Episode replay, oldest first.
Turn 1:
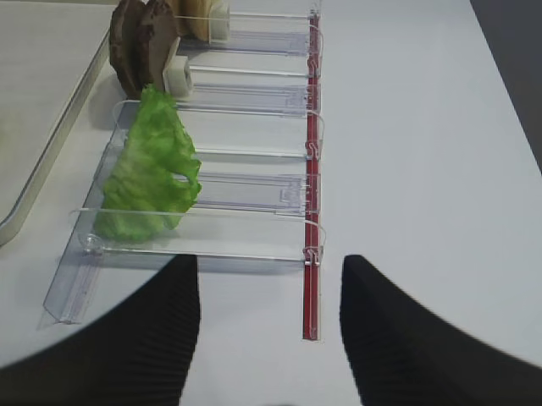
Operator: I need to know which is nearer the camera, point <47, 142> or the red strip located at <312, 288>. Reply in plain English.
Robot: Pretty sure it's the red strip located at <312, 288>.
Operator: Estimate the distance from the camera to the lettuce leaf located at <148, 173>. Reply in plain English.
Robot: Roughly 292 mm.
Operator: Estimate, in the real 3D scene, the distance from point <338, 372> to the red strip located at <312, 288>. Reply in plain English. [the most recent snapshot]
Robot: approx 58 mm
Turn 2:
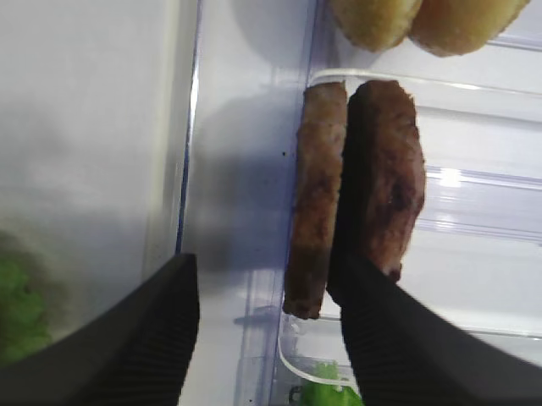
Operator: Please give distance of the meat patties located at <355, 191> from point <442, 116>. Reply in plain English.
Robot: Around 108 mm, point to point.
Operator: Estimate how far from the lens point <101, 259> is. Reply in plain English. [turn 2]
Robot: 217 mm from the camera.
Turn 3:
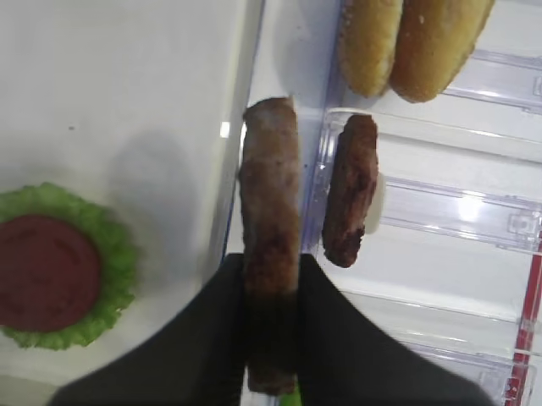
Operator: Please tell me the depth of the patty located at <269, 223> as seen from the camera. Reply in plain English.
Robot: Close to 96 mm.
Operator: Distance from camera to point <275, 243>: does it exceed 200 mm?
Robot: no
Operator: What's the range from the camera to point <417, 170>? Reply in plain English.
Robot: Roughly 301 mm.
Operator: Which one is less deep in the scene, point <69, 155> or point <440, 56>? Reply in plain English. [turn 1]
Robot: Point <69, 155>, I think.
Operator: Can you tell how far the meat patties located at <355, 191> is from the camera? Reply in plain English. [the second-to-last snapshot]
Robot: I'd estimate 139 mm.
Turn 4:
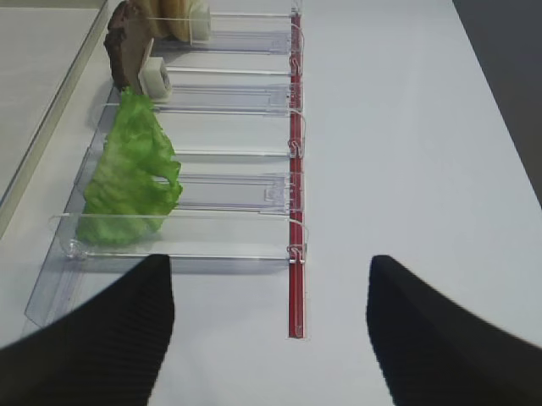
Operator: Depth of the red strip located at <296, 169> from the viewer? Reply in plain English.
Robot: Estimated at 366 mm.
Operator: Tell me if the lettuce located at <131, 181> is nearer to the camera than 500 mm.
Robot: yes
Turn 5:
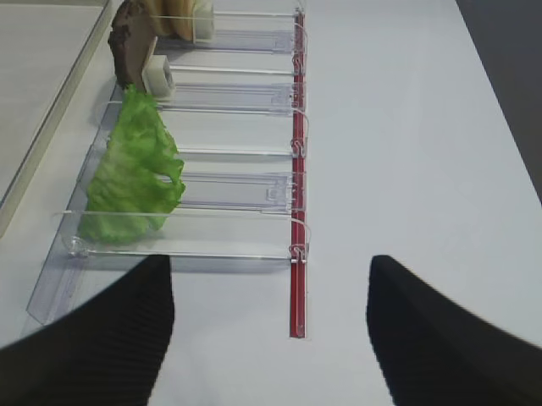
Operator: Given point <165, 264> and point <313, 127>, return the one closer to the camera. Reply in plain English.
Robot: point <165, 264>
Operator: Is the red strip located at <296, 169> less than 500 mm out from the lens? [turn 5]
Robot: yes
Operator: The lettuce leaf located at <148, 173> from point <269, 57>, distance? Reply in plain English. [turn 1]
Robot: They're about 235 mm apart.
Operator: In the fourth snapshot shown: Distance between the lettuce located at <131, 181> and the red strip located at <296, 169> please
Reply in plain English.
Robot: 142 mm or so.
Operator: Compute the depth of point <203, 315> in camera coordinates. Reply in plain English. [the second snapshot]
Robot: Approximately 226 mm.
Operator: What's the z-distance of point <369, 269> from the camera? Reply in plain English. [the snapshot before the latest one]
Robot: Close to 308 mm.
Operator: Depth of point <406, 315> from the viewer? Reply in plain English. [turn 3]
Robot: Roughly 305 mm from the viewpoint.
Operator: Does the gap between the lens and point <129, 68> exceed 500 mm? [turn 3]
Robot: no
